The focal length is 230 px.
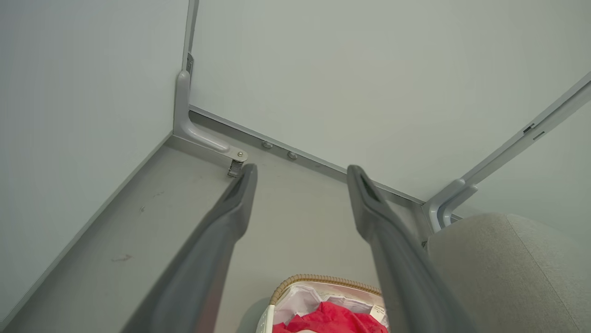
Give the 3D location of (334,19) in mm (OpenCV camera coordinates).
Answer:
(87, -318, 505)

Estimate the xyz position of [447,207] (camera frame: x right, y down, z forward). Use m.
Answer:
(0.587, 0.186, 0.859)

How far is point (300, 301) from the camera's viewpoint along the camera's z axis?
1.350ft

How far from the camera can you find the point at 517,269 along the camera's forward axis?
17.12 inches

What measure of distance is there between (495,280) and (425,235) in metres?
0.409

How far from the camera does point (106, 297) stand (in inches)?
14.83

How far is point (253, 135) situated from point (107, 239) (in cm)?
45.6

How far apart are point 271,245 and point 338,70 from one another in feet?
1.587

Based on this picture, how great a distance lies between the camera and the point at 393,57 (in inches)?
21.57

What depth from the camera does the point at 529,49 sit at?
1.648ft

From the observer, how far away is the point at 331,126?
2.267 feet

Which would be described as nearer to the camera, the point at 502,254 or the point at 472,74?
the point at 502,254

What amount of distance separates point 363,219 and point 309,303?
41.8 cm

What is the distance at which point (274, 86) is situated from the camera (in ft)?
2.053

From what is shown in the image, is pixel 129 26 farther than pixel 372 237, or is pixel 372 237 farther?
pixel 129 26

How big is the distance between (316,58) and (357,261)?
0.571 meters

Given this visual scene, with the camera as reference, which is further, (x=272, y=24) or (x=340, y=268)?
(x=340, y=268)

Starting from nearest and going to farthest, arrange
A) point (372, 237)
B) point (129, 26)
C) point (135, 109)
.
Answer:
point (372, 237)
point (129, 26)
point (135, 109)

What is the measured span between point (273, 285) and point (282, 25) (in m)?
0.604

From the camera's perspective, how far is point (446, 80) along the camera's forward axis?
57.2cm

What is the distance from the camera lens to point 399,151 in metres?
0.731

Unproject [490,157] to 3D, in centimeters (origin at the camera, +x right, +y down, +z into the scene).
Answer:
(63.5, -0.6, 71.5)

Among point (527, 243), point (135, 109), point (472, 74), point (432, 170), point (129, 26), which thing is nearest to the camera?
point (129, 26)
